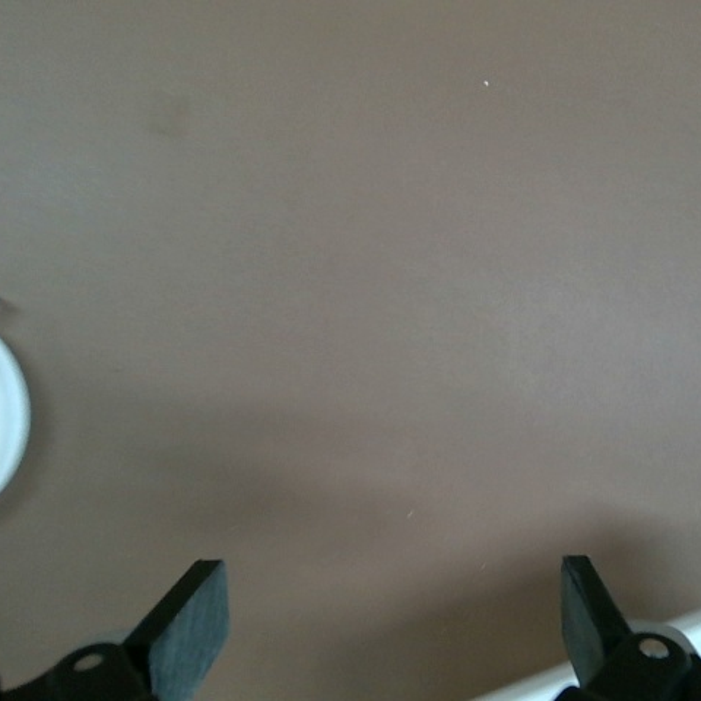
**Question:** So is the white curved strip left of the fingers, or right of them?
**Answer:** left

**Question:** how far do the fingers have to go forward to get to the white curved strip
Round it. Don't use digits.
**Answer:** twenty centimetres

